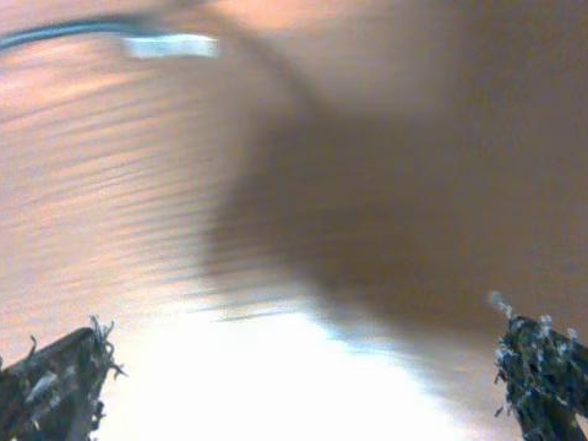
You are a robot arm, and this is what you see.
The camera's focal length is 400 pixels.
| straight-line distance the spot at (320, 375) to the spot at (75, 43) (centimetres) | 15.1 |
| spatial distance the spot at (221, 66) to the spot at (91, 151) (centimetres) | 5.8 |
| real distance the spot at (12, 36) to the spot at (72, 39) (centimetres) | 2.6 |
